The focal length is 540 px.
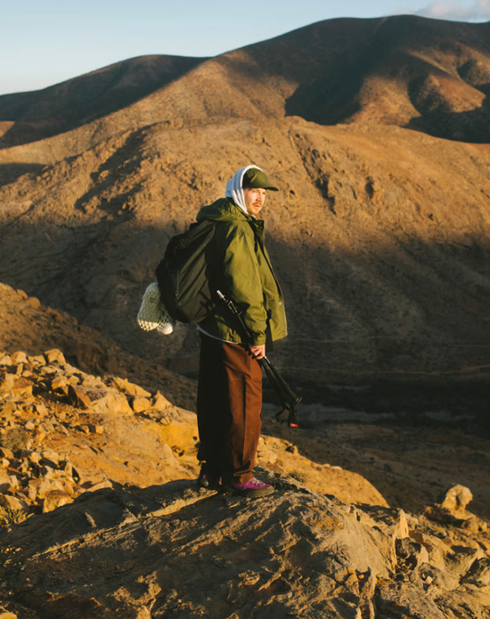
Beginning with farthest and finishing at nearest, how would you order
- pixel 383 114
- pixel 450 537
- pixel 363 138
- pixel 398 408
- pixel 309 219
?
pixel 383 114 → pixel 363 138 → pixel 309 219 → pixel 398 408 → pixel 450 537

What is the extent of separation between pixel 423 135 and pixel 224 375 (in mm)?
31980

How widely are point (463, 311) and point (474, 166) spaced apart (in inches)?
510

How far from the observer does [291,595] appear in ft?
7.23

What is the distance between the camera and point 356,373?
58.2 ft

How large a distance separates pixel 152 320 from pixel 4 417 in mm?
2566

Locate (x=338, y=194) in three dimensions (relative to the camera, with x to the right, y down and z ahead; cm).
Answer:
(436, -538, 2533)

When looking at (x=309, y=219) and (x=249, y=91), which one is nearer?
(x=309, y=219)

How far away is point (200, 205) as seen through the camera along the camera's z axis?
2278 centimetres

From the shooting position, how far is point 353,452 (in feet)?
34.9

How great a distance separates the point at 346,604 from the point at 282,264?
1986 cm

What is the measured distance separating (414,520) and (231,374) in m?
3.13

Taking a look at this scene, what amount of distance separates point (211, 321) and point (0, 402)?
303 centimetres

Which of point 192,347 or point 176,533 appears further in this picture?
point 192,347

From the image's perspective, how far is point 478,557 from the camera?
4043 mm

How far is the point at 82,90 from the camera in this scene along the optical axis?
2422 inches

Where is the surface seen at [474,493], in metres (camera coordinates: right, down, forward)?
(3.82, 3.07, 9.02)

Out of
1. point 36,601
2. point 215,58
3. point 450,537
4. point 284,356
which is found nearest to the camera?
point 36,601

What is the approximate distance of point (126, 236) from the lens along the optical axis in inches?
853

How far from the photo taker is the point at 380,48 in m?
59.7

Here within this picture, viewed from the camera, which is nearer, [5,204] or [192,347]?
[192,347]

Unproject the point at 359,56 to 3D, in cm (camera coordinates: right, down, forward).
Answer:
(1283, -2834, 6066)

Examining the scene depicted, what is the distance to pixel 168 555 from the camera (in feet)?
8.04
